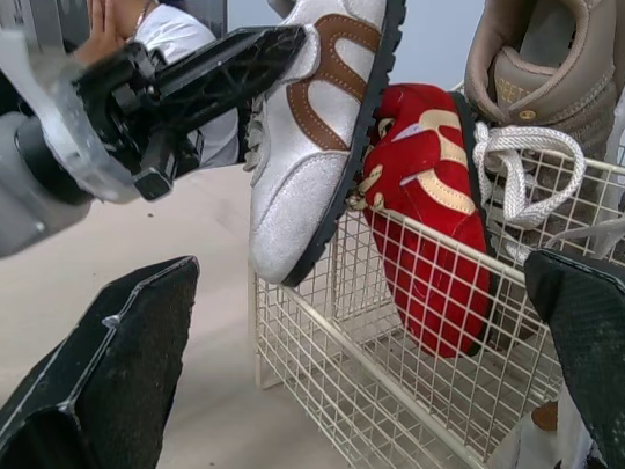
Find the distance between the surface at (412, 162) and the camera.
23.2 cm.

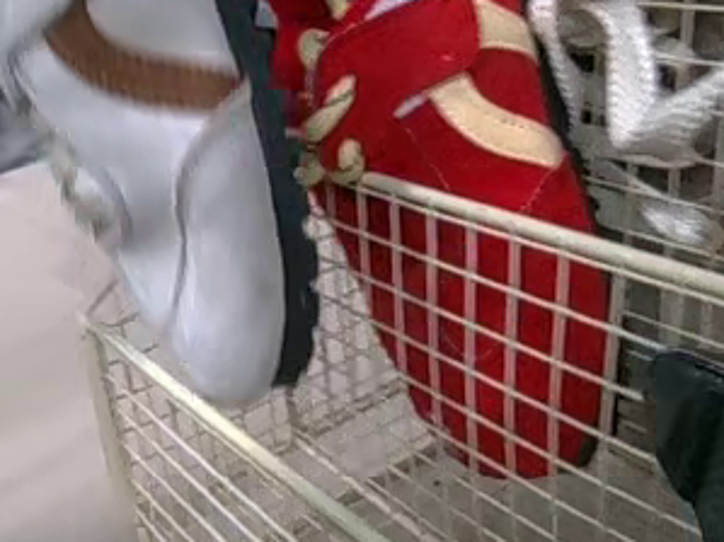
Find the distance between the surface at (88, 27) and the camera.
17.6 cm.

